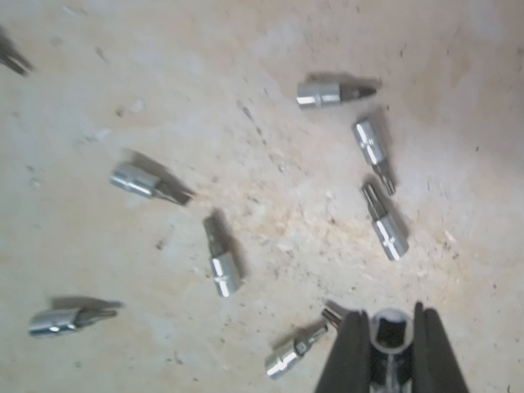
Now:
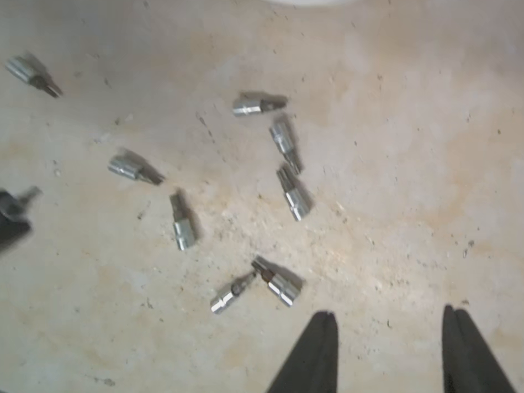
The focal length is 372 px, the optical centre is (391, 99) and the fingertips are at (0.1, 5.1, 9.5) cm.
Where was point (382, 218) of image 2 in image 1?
[510, 253]
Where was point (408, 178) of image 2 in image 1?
out of view
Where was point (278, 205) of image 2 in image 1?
[360, 234]
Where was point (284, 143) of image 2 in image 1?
[375, 150]
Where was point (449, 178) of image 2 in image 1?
out of view
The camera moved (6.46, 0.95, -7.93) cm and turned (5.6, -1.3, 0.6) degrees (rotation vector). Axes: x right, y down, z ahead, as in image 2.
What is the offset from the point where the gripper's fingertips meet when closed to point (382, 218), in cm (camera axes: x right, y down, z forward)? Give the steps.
In image 1: (510, 253)
Lens distortion: small
Corrected for the turn = (510, 253) rotated by (-5.6, 1.3, -0.6) degrees = (527, 298)
Shift in x = 527 − 382 = 145 px
Pixels from centre = 527 − 391 = 136 px
Depth = (focal length × move right − pixels from centre × move ahead) ÷ shift = (372 × 6.46 − 136 × (-7.93)) ÷ 145 = (2403.12 − (-1078.48)) ÷ 145 = 3481.6 ÷ 145 = 24.0 cm
Right of the camera ≈ -0.6 cm
Down from the camera ≈ 7.1 cm
From the fingertips = (right, down, depth) − fingertips = (-0.6, 7.1, 24.0) − (0.1, 5.1, 9.5) = (-0.7, 2.0, 14.5) cm
Between the fingers? no
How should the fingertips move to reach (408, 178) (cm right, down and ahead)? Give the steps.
In image 1: out of view, so can't triangulate
Depth ≈ 23.7 cm
Right of the camera ≈ 1.1 cm
Down from the camera ≈ 4.7 cm
From the fingertips = (right, down, depth) − fingertips = (1.1, 4.7, 23.7) − (0.1, 5.1, 9.5) = (1.0, -0.4, 14.2) cm
Between the fingers? no
